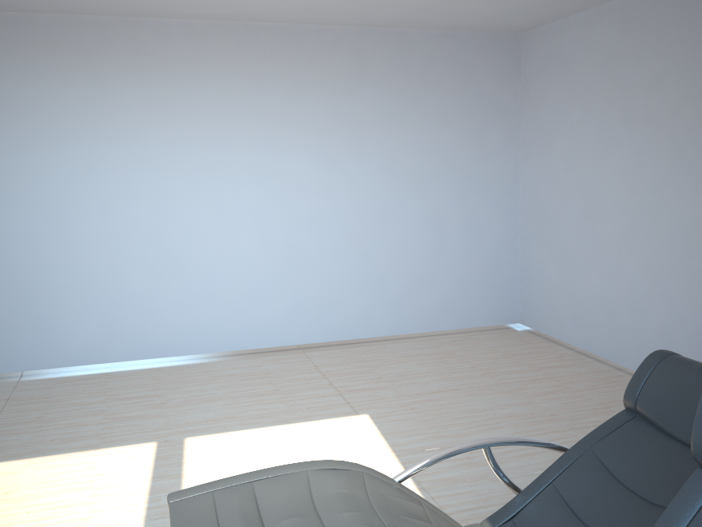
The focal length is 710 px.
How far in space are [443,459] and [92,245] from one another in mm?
4362

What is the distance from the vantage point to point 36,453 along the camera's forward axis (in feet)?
14.3

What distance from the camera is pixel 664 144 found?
200 inches

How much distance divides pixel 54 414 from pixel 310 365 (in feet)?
6.71

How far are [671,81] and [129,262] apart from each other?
4.52 m

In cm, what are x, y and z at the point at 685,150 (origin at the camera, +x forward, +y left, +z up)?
(489, -234, 79)

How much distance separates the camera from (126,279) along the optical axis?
20.2 feet

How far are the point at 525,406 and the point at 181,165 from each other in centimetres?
349

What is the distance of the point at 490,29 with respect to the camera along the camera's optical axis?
666 centimetres

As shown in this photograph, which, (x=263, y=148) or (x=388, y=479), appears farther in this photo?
(x=263, y=148)

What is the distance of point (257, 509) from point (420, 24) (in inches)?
205

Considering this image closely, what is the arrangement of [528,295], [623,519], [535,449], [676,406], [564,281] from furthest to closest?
[528,295], [564,281], [535,449], [676,406], [623,519]

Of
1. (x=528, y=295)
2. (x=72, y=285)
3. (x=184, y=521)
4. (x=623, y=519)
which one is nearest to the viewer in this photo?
(x=184, y=521)

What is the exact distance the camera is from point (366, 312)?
6.81 meters

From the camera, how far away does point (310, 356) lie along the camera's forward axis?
6.40 meters

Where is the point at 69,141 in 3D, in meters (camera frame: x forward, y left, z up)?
(5.90, 2.31, 1.00)

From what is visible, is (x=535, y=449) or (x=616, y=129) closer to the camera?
(x=535, y=449)

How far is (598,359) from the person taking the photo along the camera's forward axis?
19.7 ft

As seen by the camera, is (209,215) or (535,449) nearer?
(535,449)

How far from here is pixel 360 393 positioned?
17.4 ft

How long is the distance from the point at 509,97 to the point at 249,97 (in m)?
2.55

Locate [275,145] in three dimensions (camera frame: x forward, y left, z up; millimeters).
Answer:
(6366, 673, 1057)

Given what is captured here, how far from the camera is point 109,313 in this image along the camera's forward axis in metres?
6.15
